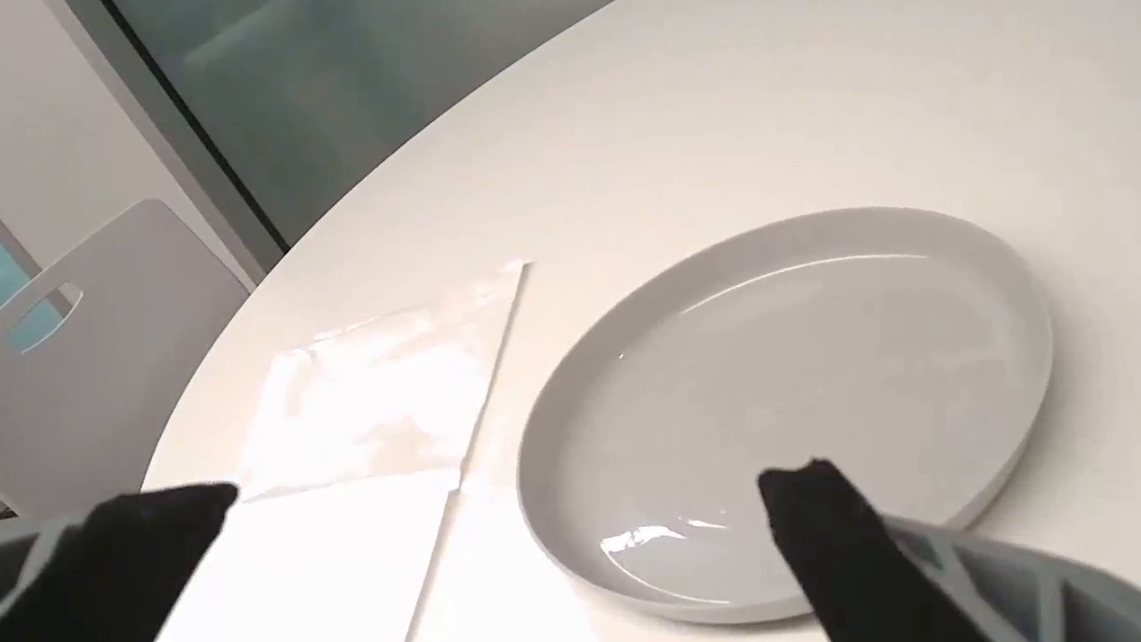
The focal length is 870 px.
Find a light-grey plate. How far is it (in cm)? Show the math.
Position in the image: (872, 339)
Edge pixels: (543, 544), (1033, 279)
Size in the image = sqrt((1033 - 543)**2 + (544 - 279)**2) = 557 px
Actual size ~ 18.1 cm
Distance = focal length * actual size / size in the image = 870 * 18.1 / 557 = 28.3 cm
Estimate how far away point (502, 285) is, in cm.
49.6
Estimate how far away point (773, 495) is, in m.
0.111
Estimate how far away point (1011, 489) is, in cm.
22.6
